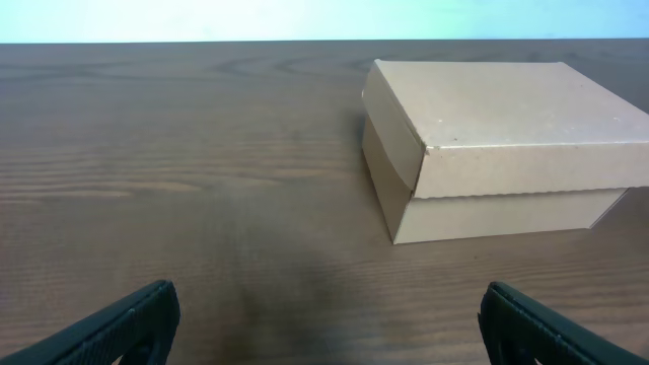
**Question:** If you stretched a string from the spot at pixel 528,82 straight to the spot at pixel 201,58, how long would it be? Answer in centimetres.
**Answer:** ~43.5 cm

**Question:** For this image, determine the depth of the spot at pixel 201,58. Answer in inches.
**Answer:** About 19.5 in from the camera.

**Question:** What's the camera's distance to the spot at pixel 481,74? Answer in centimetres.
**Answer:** Roughly 28.4 cm.

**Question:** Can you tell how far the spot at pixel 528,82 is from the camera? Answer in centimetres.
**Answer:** That's 27.8 cm.

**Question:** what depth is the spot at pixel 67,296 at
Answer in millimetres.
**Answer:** About 226 mm from the camera.

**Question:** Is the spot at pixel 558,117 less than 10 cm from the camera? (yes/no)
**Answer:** no

